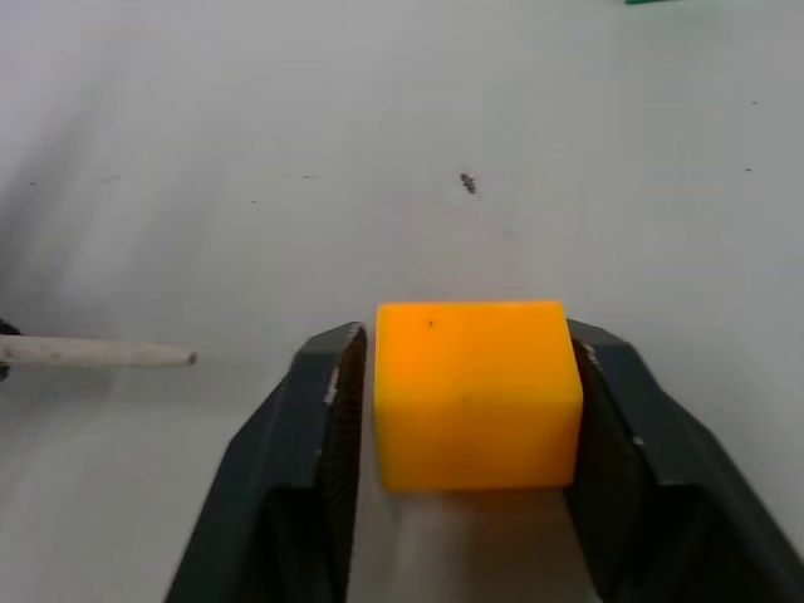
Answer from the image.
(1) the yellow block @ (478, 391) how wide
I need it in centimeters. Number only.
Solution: 3.1
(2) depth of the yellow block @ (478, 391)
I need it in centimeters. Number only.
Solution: 7.2
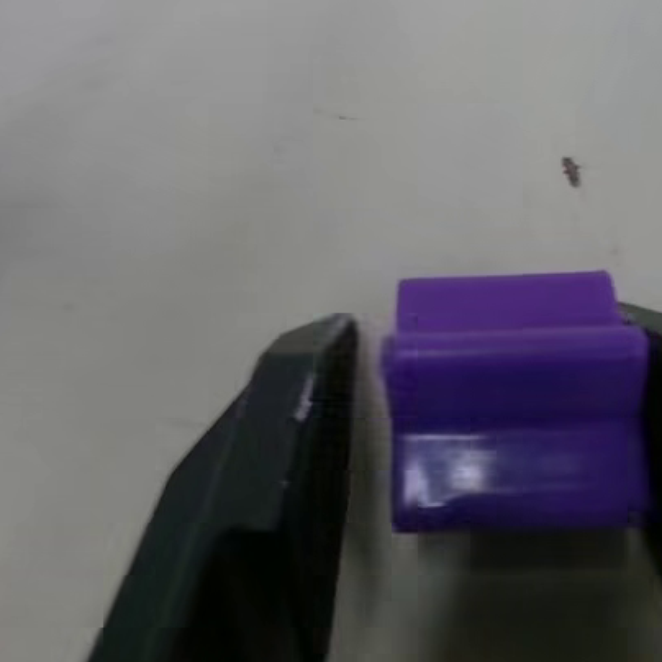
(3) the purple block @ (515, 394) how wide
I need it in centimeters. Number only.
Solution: 3.1
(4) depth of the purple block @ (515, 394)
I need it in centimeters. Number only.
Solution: 7.6
